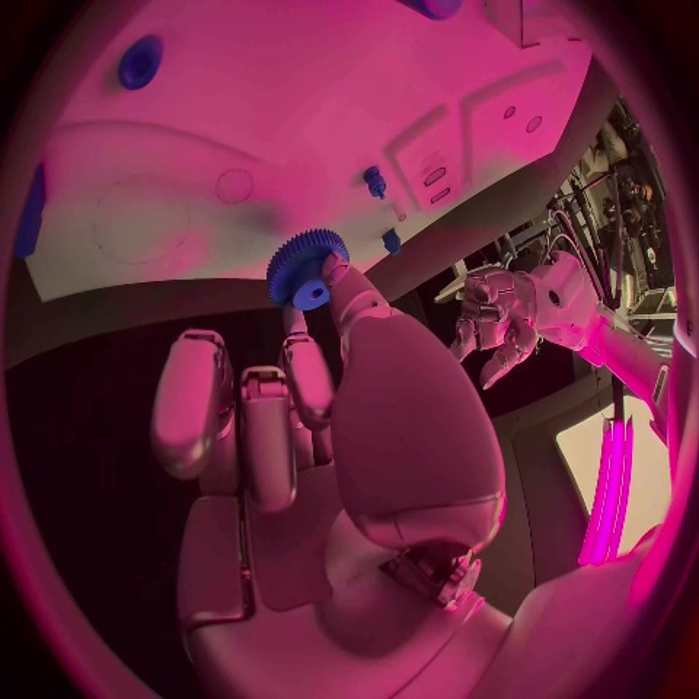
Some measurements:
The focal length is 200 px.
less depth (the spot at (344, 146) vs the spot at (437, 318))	the spot at (344, 146)
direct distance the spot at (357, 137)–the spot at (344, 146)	1.0 centimetres
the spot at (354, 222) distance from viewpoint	18.5 centimetres
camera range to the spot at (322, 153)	10.0 centimetres
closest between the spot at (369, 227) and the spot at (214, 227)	the spot at (214, 227)
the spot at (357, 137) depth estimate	9.7 centimetres
